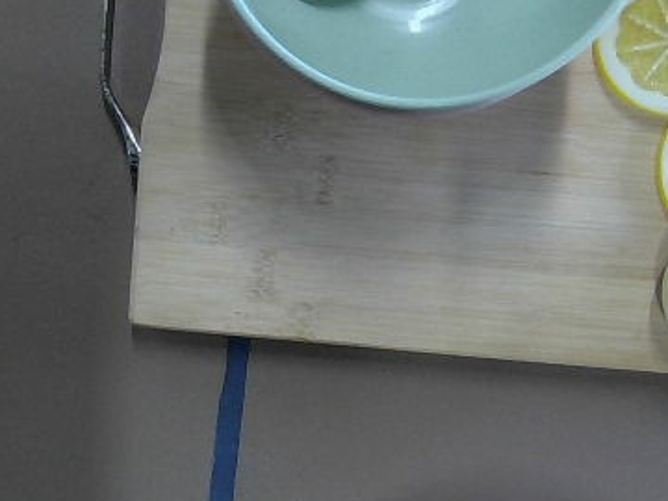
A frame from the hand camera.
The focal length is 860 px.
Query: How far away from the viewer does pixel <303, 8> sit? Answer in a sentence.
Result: Along the camera's viewing axis, pixel <303, 8> is 302 millimetres out.
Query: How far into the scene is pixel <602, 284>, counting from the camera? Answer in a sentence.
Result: The distance between the lens and pixel <602, 284> is 342 millimetres.
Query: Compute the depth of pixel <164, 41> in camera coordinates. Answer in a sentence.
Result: The distance from the camera to pixel <164, 41> is 324 millimetres.
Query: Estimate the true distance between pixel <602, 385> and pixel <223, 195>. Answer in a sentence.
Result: The Euclidean distance from pixel <602, 385> to pixel <223, 195> measures 168 millimetres.
